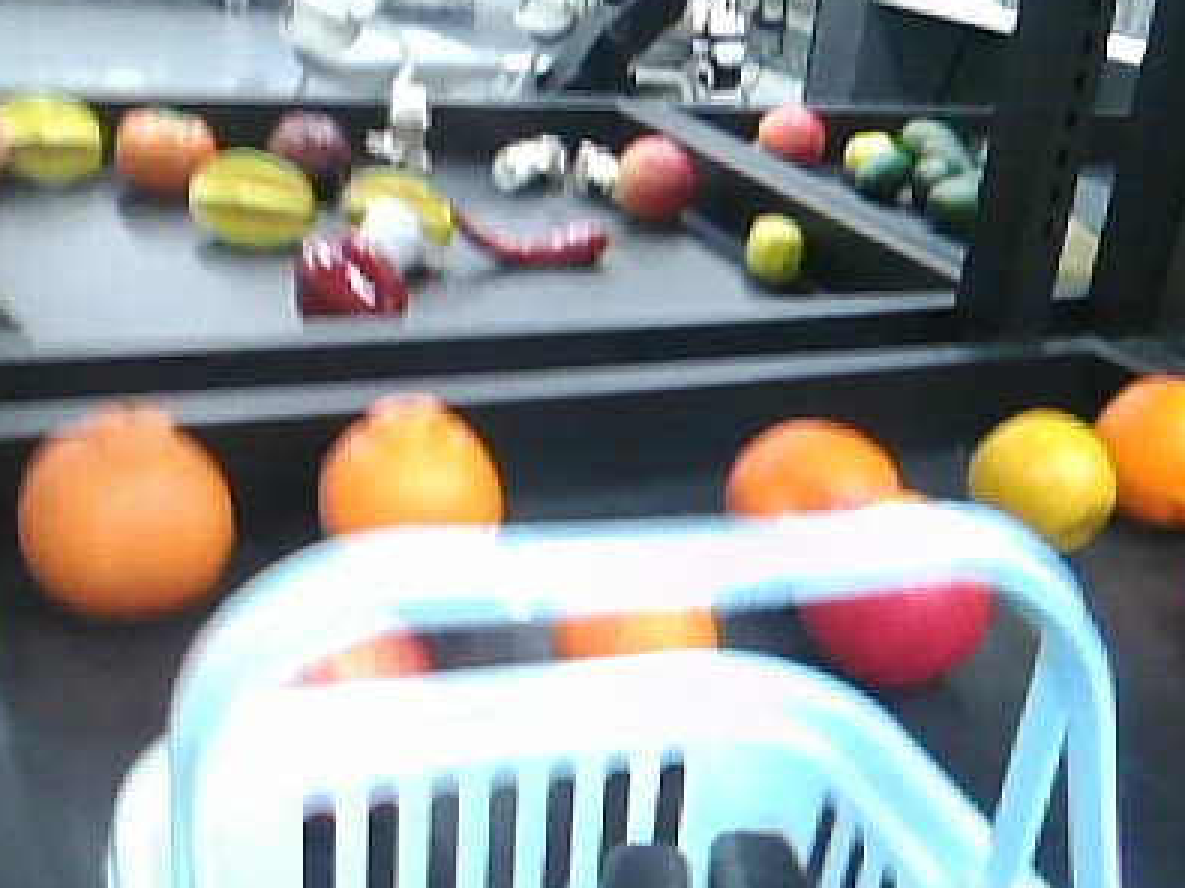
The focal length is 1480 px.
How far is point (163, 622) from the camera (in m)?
0.70
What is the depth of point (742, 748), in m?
0.42
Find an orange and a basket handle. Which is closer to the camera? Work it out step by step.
Orange: pixel (1171, 433), depth ~ 89.6 cm
Basket handle: pixel (439, 577), depth ~ 24.2 cm
Compare the depths: 24.2 < 89.6
Answer: basket handle
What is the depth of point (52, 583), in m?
0.68
